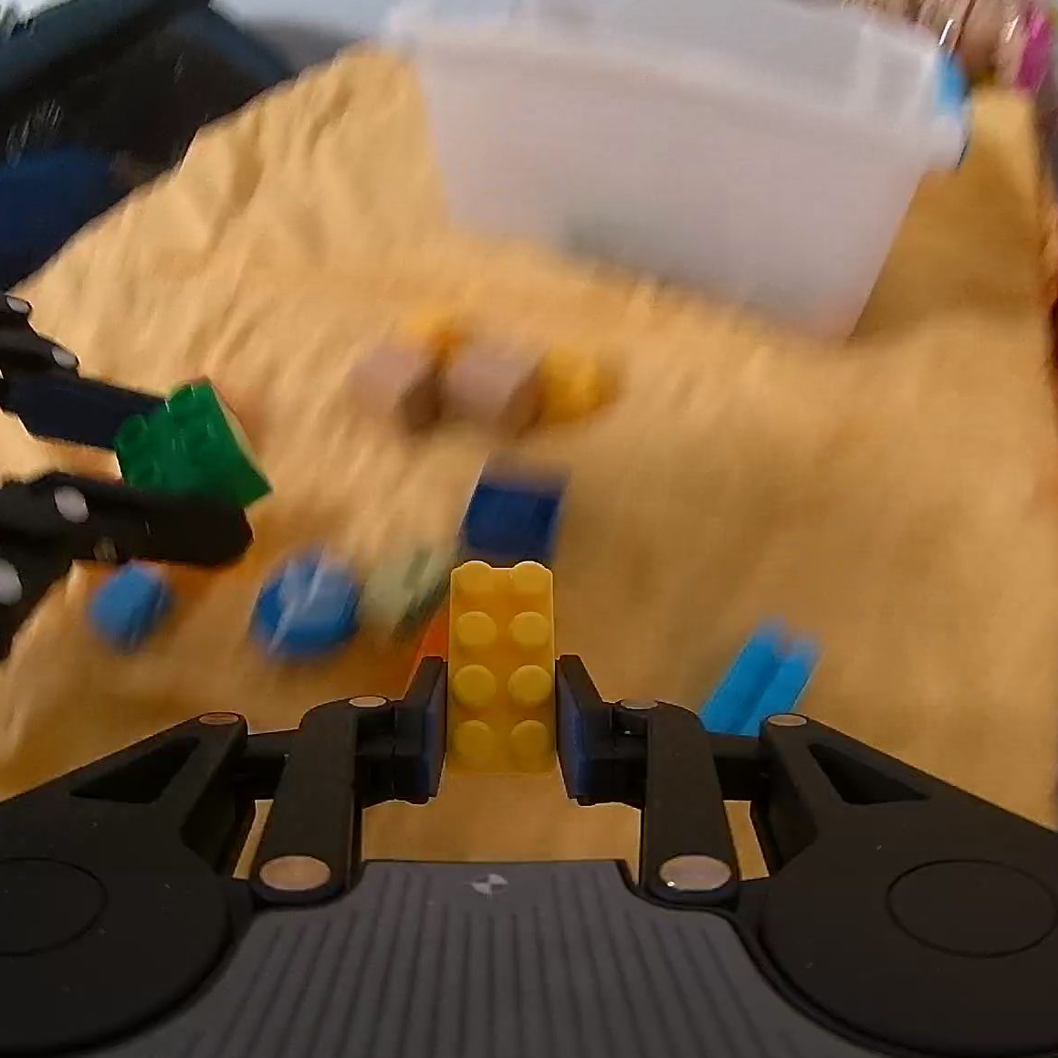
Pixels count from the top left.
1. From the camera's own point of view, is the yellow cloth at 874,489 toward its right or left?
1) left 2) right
2
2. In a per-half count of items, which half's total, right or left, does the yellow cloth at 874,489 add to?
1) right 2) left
1
